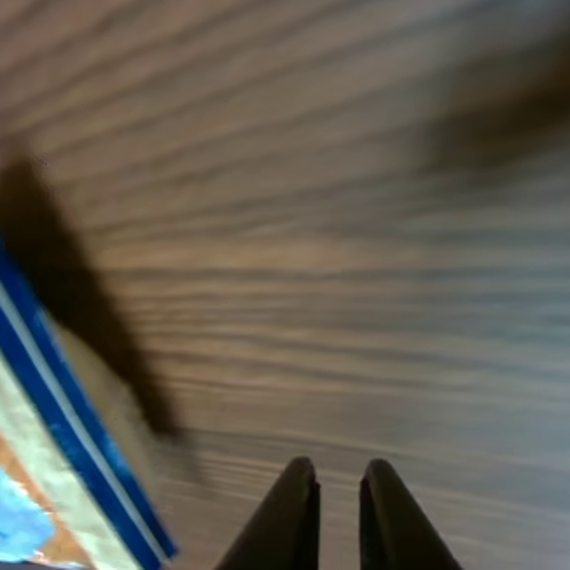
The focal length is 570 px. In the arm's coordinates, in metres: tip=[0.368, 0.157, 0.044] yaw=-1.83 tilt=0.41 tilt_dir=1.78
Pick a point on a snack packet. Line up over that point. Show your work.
Snack packet: pixel (23, 486)
Where the gripper would land: (415, 314)
Gap right in the image ~ -0.101 m
Gap up in the image ~ -0.061 m
Image right, in the arm's axes = (cos(yaw), sin(yaw)) = (cos(-1.83), sin(-1.83)) = (-0.256, -0.967)
Image up, in the arm's axes = (-sin(yaw), cos(yaw)) = (0.967, -0.256)
Move = gap right * image right + gap up * image up = -0.101 * (-0.256, -0.967) + (-0.061) * (0.967, -0.256) = (-0.033, 0.113) m
Target = tip + move = (0.368, 0.157) + (-0.033, 0.113) = (0.335, 0.270) m
Distance to move = sqrt((-0.033)**2 + 0.113**2) = 0.118 m
Lined up to begin with (within 0.02 m)? 0.118 >= 0.02, so no
